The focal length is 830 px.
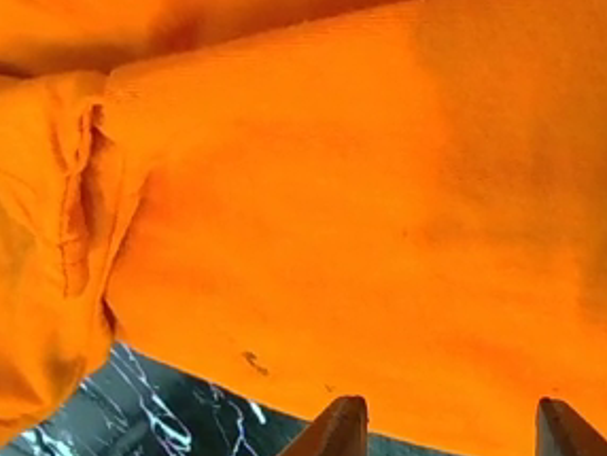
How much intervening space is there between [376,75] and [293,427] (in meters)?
0.164

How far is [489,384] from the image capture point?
0.173 metres

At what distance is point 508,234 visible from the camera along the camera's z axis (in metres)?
0.144

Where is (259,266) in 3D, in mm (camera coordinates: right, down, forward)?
(-9, 9, 194)

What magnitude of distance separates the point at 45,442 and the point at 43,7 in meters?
0.358

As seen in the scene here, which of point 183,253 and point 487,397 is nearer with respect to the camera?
point 487,397

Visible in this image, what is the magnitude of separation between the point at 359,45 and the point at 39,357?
0.605 feet

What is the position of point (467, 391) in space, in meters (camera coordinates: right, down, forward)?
(0.036, 0.036, 0.178)

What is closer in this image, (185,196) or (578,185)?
(578,185)

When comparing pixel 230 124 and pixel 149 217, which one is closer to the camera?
pixel 230 124

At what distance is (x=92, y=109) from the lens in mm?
188

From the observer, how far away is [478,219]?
0.145m

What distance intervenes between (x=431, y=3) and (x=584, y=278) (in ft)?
0.177

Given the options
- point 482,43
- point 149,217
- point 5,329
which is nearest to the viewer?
point 482,43

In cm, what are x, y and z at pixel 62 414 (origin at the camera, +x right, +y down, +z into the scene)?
(-11.8, 9.4, 43.5)

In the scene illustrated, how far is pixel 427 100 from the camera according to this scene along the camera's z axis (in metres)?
0.137

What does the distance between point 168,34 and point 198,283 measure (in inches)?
2.62

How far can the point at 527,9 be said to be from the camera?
0.388 feet

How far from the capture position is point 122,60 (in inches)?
7.36

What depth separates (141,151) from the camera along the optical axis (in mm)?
193

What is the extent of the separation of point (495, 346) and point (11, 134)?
11.9cm

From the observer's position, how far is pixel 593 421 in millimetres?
160

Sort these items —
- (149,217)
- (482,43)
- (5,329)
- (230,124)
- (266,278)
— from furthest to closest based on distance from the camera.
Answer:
1. (5,329)
2. (149,217)
3. (266,278)
4. (230,124)
5. (482,43)
